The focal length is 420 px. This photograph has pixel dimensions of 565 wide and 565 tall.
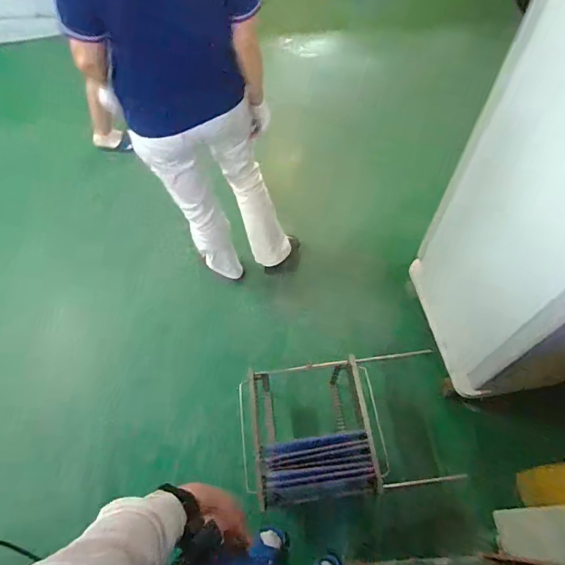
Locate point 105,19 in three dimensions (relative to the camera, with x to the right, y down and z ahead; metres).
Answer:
(-0.390, -0.580, 0.940)

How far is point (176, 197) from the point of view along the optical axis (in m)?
1.422

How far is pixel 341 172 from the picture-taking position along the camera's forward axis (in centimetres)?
190.8

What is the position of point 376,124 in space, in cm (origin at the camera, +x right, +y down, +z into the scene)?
(41.5, -69.6, 189.4)

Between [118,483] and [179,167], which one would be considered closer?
[179,167]

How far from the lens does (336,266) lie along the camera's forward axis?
6.187 ft

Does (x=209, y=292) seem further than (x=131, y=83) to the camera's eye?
Yes

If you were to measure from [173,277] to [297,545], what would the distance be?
117.9cm

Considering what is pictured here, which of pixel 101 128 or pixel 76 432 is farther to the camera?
pixel 101 128

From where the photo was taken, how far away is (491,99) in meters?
1.171

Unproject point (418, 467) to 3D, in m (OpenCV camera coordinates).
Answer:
(0.520, 0.706, 1.583)

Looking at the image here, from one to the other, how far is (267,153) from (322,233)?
507 millimetres

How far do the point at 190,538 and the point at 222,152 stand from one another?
1130 millimetres

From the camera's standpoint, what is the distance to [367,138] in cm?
187.5

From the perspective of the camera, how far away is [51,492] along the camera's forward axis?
1525 millimetres

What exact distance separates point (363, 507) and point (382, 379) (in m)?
0.540

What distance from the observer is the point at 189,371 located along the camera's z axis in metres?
1.721

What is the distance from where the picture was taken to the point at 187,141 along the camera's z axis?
1237 mm

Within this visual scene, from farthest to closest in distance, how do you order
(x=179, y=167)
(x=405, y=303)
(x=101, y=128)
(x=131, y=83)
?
(x=101, y=128)
(x=405, y=303)
(x=179, y=167)
(x=131, y=83)

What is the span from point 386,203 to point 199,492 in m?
1.525

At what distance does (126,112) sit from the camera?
1135 mm

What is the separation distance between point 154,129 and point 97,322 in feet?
3.206

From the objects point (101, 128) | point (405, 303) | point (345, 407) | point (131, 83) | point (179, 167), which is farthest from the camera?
point (101, 128)
